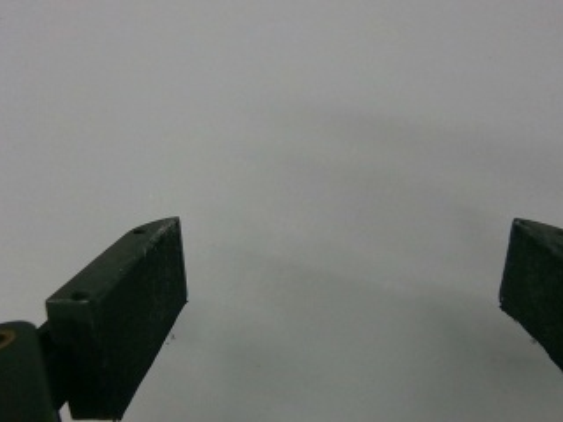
- How far back from the lens is the surface at 227,127?
- 16.2cm
- How far back from the lens is the surface at 97,238?
- 14.1cm
- How far back from the lens is the surface at 504,123?
- 14.8cm
